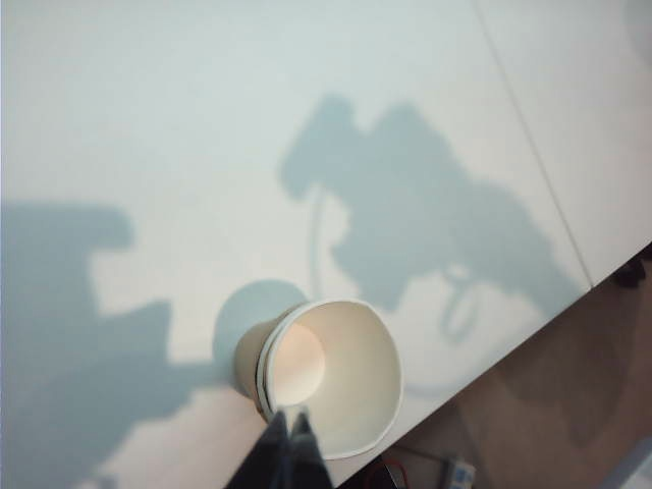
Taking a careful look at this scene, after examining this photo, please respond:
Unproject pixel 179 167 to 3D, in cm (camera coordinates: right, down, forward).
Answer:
(-10.6, -5.3, 31.7)

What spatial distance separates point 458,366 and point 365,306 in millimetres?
194

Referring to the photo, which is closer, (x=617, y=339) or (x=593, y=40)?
(x=593, y=40)

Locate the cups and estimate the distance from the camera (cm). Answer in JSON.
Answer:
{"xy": [326, 372], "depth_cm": 30.3}

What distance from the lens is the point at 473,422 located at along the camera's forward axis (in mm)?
1293

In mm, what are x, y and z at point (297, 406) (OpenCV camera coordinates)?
(-23, 101, 291)

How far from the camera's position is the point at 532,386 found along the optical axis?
55.23 inches

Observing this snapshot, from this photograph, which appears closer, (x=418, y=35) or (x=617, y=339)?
(x=418, y=35)

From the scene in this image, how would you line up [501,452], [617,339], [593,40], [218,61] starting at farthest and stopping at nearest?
1. [617,339]
2. [501,452]
3. [593,40]
4. [218,61]

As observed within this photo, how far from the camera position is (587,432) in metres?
1.475

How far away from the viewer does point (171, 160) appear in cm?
31.5

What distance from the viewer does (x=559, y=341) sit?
147.7cm

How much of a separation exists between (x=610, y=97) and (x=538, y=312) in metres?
0.272

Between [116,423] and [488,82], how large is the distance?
1.376 ft

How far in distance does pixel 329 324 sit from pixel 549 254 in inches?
10.75

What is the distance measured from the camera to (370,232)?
372mm

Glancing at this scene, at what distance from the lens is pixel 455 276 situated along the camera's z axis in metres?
0.402

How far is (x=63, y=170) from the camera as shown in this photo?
0.288 meters
